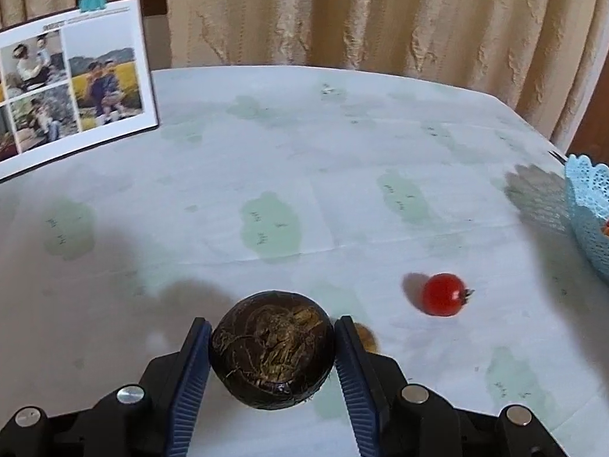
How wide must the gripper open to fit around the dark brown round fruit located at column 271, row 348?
39 millimetres.
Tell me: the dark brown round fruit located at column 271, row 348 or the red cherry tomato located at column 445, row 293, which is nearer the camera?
The dark brown round fruit.
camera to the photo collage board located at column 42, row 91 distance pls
265 millimetres.
